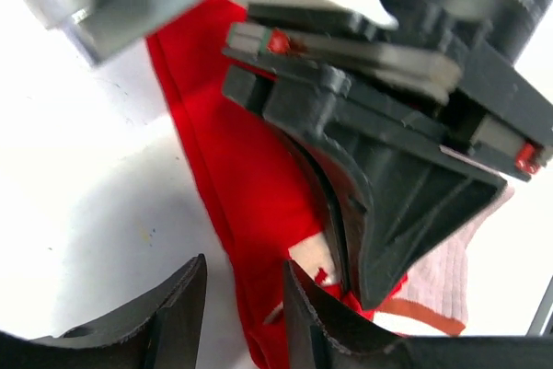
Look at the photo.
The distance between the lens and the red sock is 6 inches.
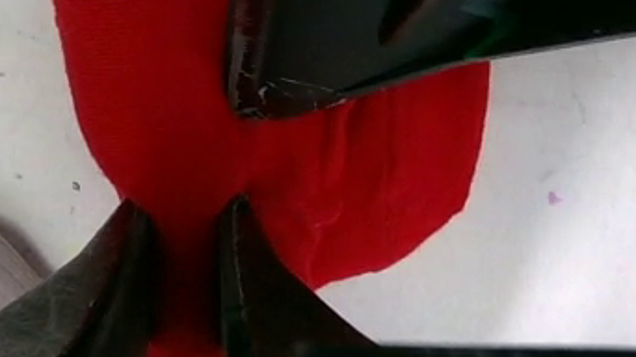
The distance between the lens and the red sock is 6 inches.
